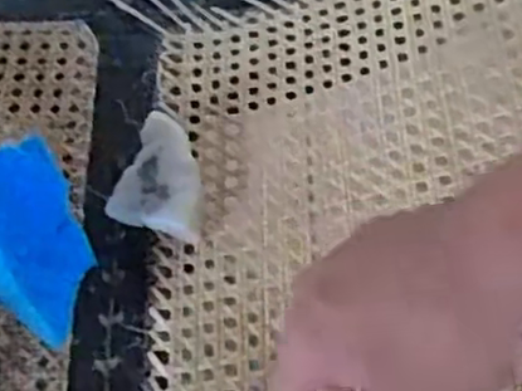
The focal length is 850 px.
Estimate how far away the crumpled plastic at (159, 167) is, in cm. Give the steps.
Endpoints: (156, 108), (156, 233)
Real size: about 7.3 cm
Apparent size = 233 - 108 = 125 px
Depth = focal length * real size / apparent size = 850 * 7.3 / 125 = 49.6 cm
